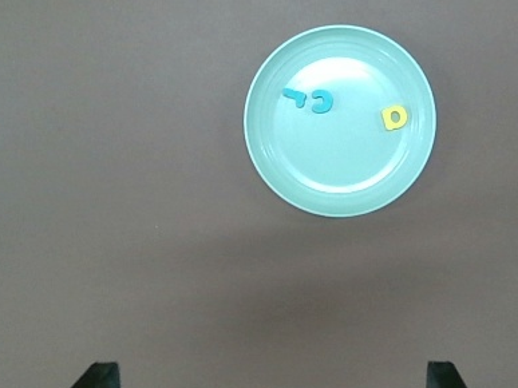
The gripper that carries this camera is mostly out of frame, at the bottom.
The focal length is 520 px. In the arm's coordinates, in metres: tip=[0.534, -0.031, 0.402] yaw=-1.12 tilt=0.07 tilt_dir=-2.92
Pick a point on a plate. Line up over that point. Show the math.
Plate: at (340, 103)
Spot straight below the gripper: (304, 175)
Offset right in the picture ≈ 0.040 m
Offset up in the picture ≈ 0.075 m
Picture right, in the arm's axes = (cos(yaw), sin(yaw)) = (cos(-1.12), sin(-1.12)) = (0.436, -0.900)
Picture up, in the arm's axes = (-sin(yaw), cos(yaw)) = (0.900, 0.436)
Move = offset right · picture right + offset up · picture up = 0.040 · (0.436, -0.900) + 0.075 · (0.900, 0.436) = (0.085, -0.003) m
Target = tip + move = (0.534, -0.031) + (0.085, -0.003) = (0.619, -0.034) m
Length of the move = √(0.085² + (-0.003)²) = 0.085 m
Lined up already (within 0.02 m)? 0.085 ≥ 0.02, so no
